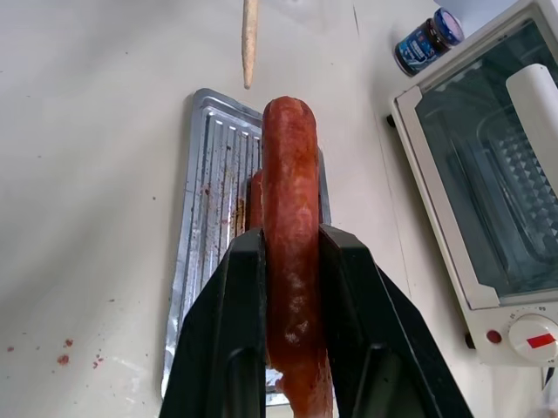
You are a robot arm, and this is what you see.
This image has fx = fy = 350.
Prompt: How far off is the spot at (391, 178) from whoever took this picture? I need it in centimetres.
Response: 39.5 centimetres

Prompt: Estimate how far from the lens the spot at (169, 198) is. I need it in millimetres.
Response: 229 millimetres

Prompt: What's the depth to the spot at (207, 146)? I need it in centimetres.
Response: 24.9 centimetres

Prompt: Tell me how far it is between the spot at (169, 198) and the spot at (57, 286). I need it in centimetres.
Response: 8.3 centimetres

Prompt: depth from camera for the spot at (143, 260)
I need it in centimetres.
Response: 20.6 centimetres

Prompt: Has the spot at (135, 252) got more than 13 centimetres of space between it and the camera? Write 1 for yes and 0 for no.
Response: 1

